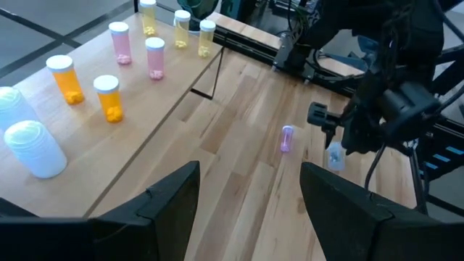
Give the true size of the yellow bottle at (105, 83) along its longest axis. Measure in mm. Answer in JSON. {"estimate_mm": 61}
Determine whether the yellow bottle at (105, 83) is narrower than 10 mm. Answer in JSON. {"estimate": false}
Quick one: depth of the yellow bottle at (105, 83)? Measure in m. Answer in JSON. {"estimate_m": 0.28}
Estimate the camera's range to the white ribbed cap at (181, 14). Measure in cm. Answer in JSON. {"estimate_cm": 41}
